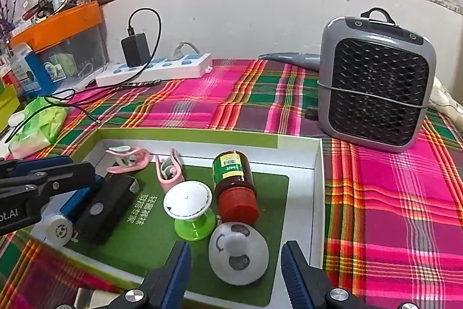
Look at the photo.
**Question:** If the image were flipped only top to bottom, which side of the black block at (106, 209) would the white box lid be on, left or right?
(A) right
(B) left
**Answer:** A

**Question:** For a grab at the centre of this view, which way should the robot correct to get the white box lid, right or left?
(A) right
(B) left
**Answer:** A

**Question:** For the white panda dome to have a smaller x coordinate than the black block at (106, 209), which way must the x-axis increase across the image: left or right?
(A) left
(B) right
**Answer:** A

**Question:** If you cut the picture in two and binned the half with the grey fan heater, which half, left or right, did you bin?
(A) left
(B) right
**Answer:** B

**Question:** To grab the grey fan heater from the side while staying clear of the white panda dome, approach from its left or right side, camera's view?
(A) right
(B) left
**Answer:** A

